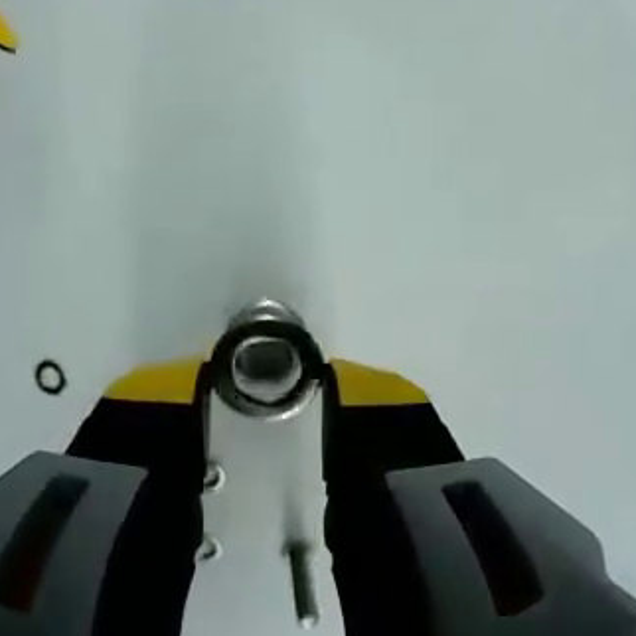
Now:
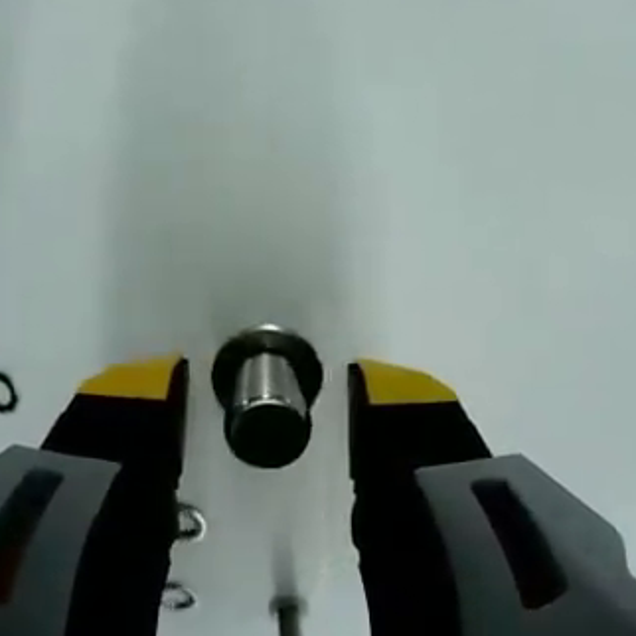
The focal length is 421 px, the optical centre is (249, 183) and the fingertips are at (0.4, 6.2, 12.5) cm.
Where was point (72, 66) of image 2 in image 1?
[91, 106]
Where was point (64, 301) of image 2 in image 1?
[99, 301]
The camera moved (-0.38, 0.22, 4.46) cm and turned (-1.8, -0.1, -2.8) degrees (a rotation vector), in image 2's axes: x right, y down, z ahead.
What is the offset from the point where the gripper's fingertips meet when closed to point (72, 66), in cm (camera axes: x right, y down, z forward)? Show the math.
Same point in image 1: (91, 106)
Lens distortion: too large to triangulate
Depth ≈ 17.1 cm
Right of the camera ≈ -7.9 cm
Down from the camera ≈ -5.3 cm
Offset = (right, down, depth) − fingertips = (-7.9, -5.3, 17.1) − (0.4, 6.2, 12.5) = (-8.3, -11.5, 4.6) cm
Between the fingers? no
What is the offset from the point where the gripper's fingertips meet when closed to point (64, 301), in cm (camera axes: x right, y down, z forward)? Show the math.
Same point in image 1: (99, 301)
Lens distortion: too large to triangulate
Depth ≈ 14.7 cm
Right of the camera ≈ -7.2 cm
Down from the camera ≈ 4.6 cm
Offset = (right, down, depth) − fingertips = (-7.2, 4.6, 14.7) − (0.4, 6.2, 12.5) = (-7.6, -1.6, 2.2) cm
Between the fingers? no
